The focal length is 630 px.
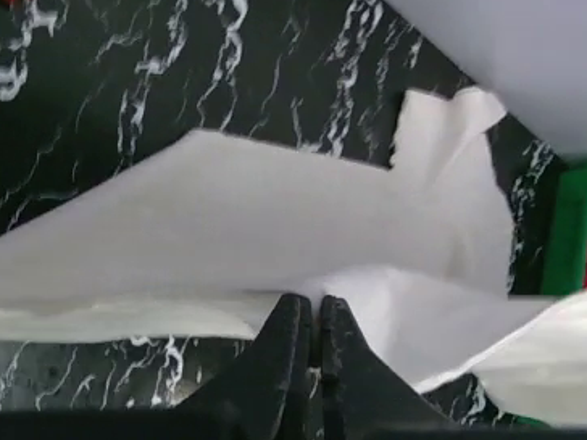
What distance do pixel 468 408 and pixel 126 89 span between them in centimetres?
52.3

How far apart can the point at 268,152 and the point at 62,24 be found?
19.3 centimetres

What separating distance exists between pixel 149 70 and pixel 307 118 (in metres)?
0.157

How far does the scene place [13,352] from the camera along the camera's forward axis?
0.428 m

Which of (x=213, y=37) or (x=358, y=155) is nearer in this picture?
(x=213, y=37)

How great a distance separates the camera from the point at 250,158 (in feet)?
1.788

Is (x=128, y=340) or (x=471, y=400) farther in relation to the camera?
(x=471, y=400)

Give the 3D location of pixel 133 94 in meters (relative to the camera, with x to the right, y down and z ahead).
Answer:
(-0.121, -0.095, 0.481)

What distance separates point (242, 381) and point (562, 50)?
0.650m

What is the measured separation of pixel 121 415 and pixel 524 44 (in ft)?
2.263

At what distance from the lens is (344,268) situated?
612 millimetres

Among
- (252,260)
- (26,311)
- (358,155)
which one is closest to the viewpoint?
(26,311)

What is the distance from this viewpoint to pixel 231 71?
21.05 inches

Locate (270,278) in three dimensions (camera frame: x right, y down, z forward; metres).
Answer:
(-0.020, 0.051, 0.556)

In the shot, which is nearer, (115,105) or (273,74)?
(115,105)

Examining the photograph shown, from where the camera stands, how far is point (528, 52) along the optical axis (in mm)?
660

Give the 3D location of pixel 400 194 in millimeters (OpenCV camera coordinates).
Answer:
(113, -27, 659)

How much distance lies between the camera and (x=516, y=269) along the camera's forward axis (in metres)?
0.794

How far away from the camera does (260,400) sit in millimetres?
81

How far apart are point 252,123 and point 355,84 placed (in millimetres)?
133

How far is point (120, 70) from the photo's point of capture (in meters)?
0.475

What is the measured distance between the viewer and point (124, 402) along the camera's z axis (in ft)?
1.555

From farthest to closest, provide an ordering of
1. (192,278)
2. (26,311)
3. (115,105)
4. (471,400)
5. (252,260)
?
1. (471,400)
2. (252,260)
3. (192,278)
4. (115,105)
5. (26,311)
